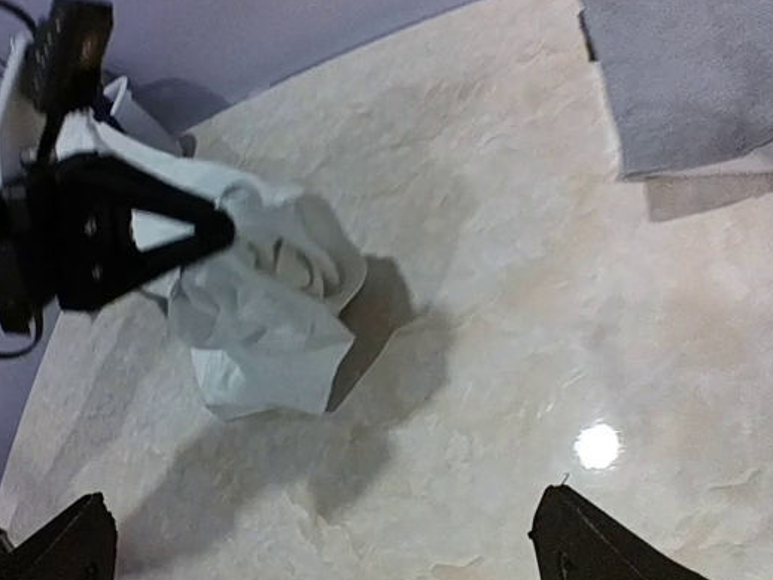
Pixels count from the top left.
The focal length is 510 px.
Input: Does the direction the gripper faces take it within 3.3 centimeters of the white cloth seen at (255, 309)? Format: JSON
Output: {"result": false}
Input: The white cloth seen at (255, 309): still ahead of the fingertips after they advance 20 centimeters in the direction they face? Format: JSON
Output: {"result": false}
